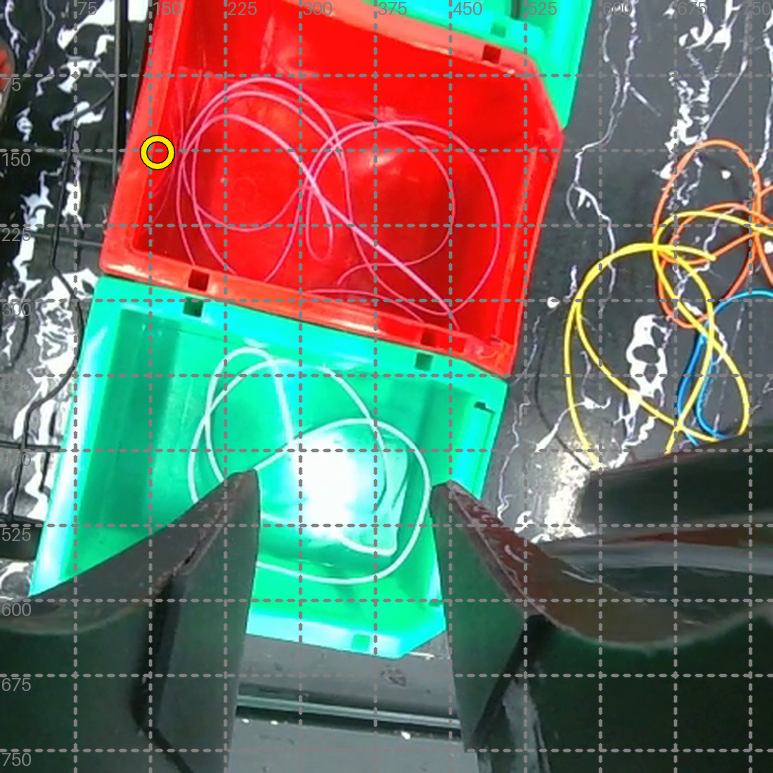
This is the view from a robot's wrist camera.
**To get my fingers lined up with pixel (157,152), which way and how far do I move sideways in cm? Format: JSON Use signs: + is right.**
{"right_cm": -7.1}

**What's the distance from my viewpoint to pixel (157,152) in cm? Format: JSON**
{"estimate_cm": 23.4}

